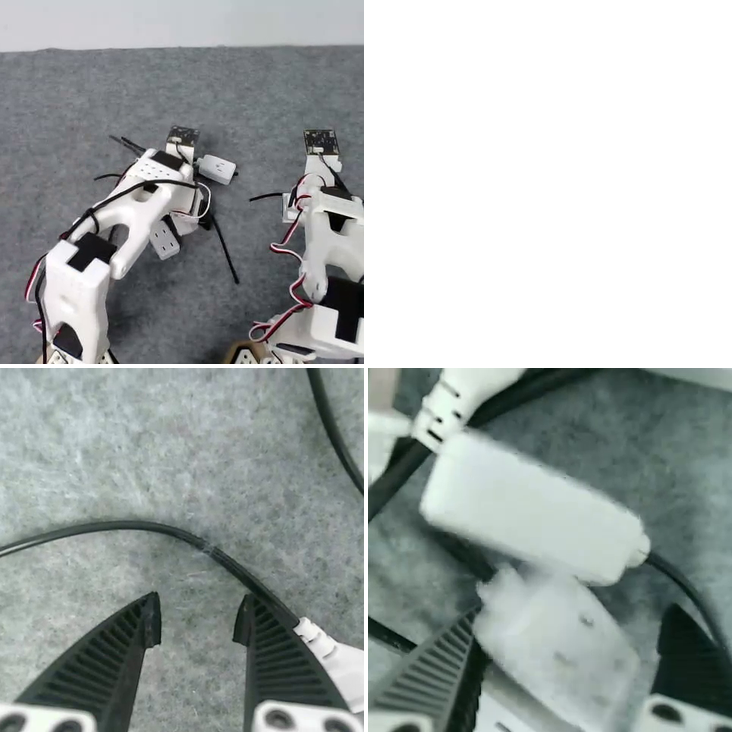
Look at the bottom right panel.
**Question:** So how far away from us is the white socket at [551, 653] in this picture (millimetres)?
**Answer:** 93 millimetres

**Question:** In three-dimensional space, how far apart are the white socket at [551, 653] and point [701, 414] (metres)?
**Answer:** 0.076 metres

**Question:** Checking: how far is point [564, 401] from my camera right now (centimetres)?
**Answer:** 9.1 centimetres

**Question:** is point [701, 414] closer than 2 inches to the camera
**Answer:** no

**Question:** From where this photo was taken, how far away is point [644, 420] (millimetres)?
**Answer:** 95 millimetres

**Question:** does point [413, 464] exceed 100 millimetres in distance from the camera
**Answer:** no

